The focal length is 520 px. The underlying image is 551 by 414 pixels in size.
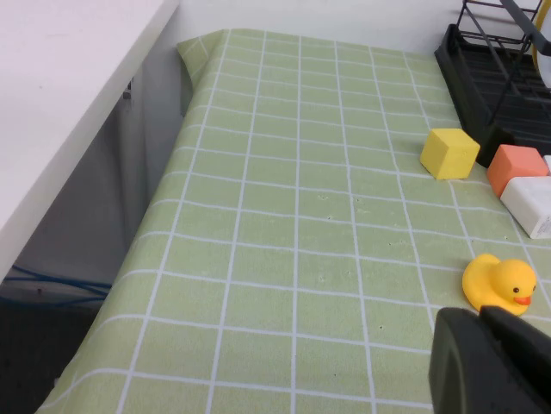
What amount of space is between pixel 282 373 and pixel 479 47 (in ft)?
1.876

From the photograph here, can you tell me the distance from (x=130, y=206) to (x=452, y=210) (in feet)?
1.927

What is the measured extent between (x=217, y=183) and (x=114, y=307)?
0.151 metres

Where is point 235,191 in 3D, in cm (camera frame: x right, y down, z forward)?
(-3.2, -2.0, 44.8)

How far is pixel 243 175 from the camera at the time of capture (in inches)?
18.34

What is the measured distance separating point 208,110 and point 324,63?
20.3cm

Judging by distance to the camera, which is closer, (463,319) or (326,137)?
(463,319)

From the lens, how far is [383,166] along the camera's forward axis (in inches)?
19.81

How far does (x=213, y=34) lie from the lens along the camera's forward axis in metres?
0.735

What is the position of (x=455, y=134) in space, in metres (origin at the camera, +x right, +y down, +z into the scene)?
(0.172, -0.075, 0.493)

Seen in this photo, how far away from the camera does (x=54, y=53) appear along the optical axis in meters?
0.516

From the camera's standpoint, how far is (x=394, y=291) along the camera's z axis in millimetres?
379

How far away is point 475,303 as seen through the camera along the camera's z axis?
0.370 meters

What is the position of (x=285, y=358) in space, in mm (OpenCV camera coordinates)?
(8, 89, 324)

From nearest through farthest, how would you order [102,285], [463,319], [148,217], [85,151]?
[463,319] < [148,217] < [85,151] < [102,285]

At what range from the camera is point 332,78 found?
63.9 centimetres

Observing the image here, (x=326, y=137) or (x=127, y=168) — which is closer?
(x=326, y=137)

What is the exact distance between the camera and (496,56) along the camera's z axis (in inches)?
22.10

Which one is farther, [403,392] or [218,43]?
[218,43]

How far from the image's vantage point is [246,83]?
0.605 metres

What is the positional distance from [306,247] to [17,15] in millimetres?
428

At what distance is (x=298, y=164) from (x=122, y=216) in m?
0.534

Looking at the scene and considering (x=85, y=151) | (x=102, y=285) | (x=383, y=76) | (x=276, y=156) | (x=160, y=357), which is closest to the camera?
(x=160, y=357)
